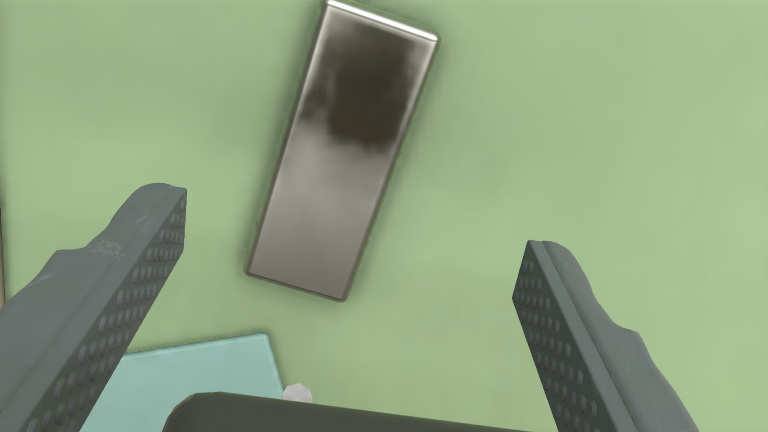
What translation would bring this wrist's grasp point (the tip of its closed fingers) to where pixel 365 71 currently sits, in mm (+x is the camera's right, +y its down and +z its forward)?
(2, -47, 24)

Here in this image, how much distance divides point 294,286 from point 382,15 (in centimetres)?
8.7

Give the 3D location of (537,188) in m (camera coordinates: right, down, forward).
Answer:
(0.047, -0.008, 0.215)

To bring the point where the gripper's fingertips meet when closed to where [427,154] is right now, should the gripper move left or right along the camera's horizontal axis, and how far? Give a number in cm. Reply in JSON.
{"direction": "right", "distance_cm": 2.0}

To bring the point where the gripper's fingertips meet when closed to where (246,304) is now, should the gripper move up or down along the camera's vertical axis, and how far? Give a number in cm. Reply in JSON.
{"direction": "down", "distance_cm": 2.2}

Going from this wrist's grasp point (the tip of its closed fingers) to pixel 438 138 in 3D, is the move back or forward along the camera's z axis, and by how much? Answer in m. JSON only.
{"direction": "forward", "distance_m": 0.041}

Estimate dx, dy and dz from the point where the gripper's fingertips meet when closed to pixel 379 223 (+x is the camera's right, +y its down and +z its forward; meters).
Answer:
(0.005, -0.005, 0.051)

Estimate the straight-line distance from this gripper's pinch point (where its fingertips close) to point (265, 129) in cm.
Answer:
5.8

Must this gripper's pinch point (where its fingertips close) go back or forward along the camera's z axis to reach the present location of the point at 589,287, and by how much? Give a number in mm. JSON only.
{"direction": "back", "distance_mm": 18}

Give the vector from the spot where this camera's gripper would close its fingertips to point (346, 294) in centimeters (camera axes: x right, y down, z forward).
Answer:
(-0.5, 1.8, 5.3)

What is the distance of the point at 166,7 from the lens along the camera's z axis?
193mm

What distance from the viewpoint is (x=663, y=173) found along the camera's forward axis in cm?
21.4

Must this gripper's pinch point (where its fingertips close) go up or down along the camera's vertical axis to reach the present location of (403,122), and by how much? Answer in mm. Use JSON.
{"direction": "up", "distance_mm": 34}

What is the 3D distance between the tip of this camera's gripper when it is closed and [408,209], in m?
0.05

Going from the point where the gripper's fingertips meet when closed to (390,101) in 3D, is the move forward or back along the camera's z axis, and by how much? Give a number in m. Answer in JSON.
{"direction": "forward", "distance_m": 0.028}

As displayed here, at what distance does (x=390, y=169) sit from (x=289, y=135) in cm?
3.1

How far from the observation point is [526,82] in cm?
20.3

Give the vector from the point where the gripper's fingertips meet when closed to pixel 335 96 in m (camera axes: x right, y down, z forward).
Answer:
(-0.007, -0.040, 0.027)

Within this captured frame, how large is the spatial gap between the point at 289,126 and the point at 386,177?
3.2cm

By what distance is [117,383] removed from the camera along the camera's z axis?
0.785 feet
